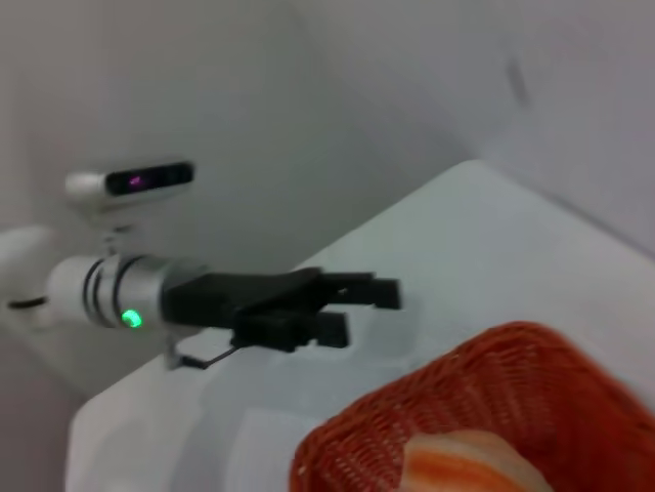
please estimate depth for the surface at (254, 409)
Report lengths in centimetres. 66.6 cm
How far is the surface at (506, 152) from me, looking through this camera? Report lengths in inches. 27.9 in
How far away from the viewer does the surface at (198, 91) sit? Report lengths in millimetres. 882 mm
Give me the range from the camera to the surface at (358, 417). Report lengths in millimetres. 457 mm
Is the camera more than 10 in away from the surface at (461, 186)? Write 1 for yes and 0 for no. 1
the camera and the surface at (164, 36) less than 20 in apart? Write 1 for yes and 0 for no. 0
